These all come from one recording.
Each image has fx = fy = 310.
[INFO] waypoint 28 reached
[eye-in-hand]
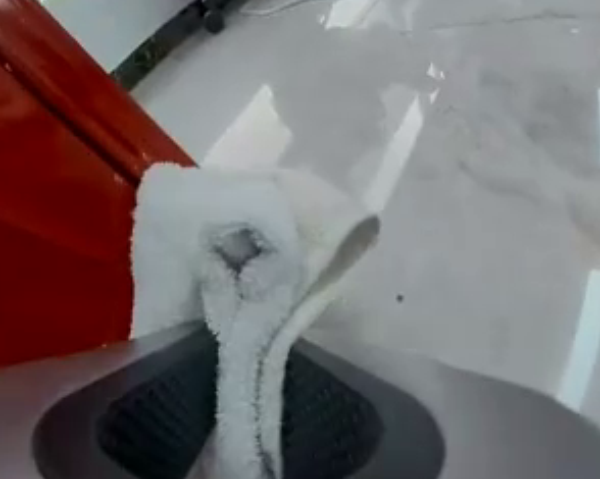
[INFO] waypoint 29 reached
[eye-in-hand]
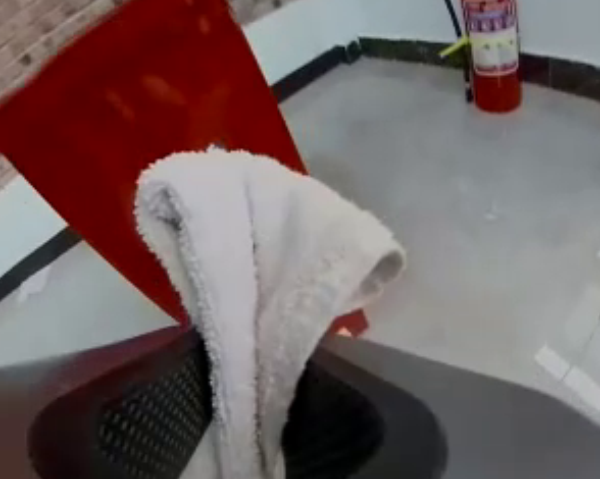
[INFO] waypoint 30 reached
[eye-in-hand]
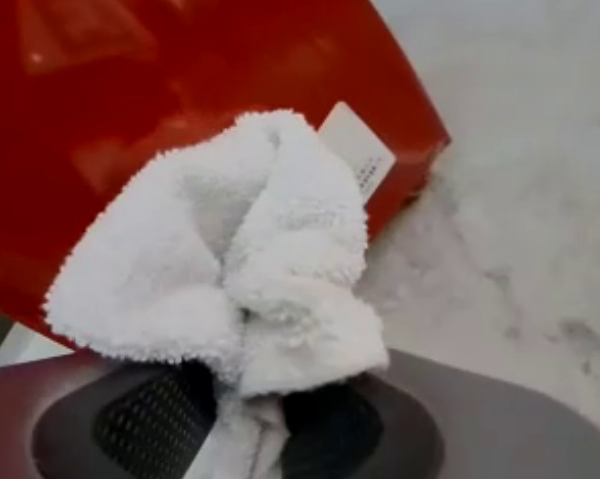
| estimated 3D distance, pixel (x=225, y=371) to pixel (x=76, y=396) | 4.2 cm. |
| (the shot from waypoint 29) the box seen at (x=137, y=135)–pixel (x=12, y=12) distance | 107.2 cm. |
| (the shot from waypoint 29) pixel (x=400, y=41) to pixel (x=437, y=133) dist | 51.0 cm. |
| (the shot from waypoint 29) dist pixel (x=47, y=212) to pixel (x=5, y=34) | 67.6 cm. |
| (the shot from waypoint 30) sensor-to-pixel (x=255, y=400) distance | 9.9 cm. |
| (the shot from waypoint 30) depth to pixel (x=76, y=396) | 5.7 cm. |
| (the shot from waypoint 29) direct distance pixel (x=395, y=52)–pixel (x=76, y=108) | 120.8 cm. |
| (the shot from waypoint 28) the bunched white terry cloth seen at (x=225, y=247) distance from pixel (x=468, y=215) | 11.8 cm. |
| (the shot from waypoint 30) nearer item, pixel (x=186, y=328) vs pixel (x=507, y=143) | Pixel (x=186, y=328). |
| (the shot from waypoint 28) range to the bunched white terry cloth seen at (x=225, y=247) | 9.9 cm. |
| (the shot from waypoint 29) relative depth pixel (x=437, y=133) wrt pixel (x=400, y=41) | -24.4 cm. |
